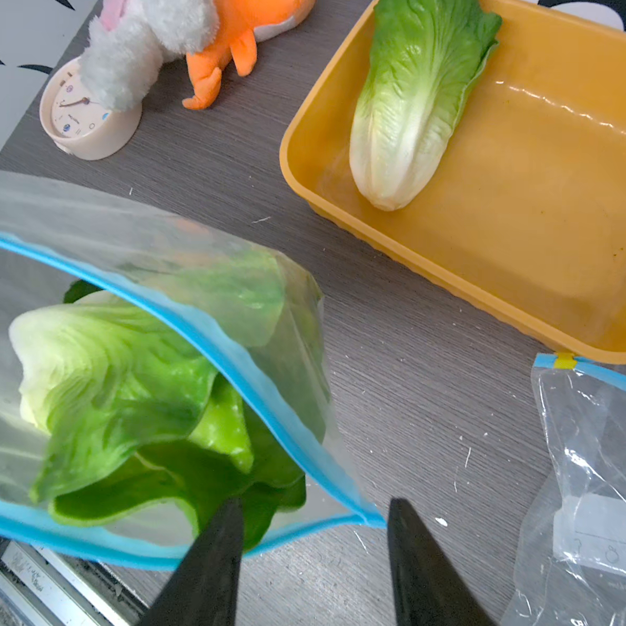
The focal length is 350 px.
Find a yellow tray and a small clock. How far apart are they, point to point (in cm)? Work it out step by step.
Yellow tray: pixel (583, 208), depth ≈ 32.7 cm
Small clock: pixel (88, 129), depth ≈ 44.6 cm
Gap across the image ≈ 55.1 cm
Depth gap = 44.6 − 32.7 = 11.9 cm
Straight-line distance = √(gap across the image² + depth gap²) = √(55.1² + 11.9²) = 56.4 cm
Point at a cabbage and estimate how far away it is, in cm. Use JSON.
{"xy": [432, 46], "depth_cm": 28.2}
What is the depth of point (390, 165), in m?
0.302
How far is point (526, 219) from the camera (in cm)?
33.7
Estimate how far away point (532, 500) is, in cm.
29.8
